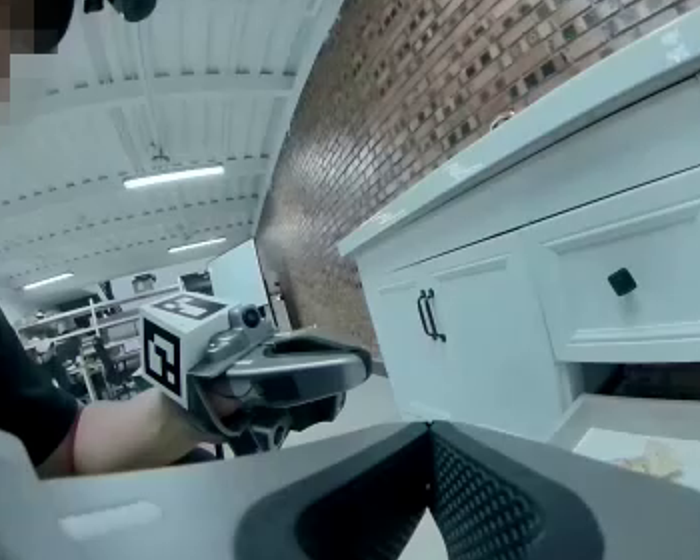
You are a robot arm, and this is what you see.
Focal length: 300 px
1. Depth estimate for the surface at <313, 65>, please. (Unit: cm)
237.6cm
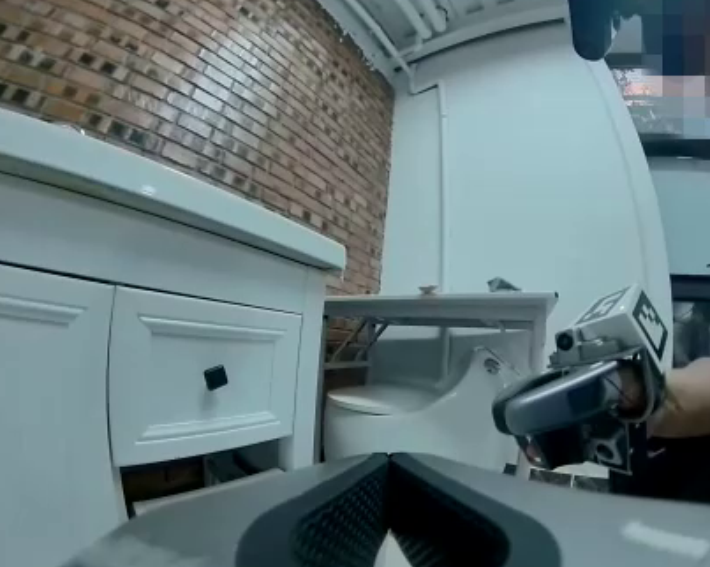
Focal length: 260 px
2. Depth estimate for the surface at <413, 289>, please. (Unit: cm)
141.6cm
